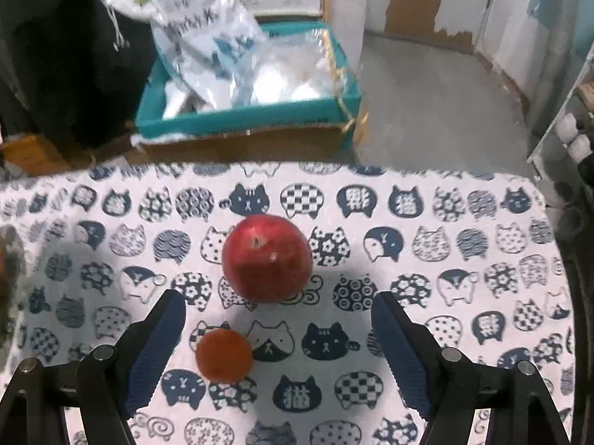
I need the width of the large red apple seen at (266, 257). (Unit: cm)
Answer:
I'd estimate 6.7 centimeters.
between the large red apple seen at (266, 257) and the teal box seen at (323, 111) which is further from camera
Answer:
The teal box is the more distant one.
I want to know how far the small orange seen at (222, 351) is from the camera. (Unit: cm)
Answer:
It's 19.2 centimeters away.
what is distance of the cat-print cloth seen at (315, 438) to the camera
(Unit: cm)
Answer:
It's about 18.2 centimeters away.
